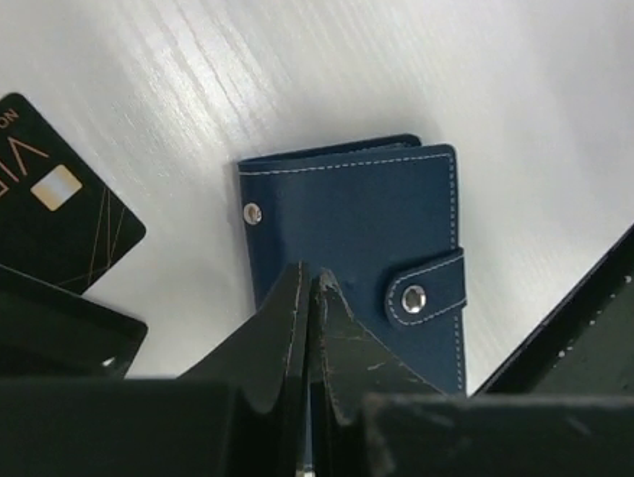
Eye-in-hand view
Depth reading at the spot at pixel x=565, y=302?
around 27.3 cm
Estimate depth: the spot at pixel x=166, y=12.
around 16.0 cm
Please tell me the depth of the spot at pixel x=33, y=314 as seen from the camera.
around 15.6 cm
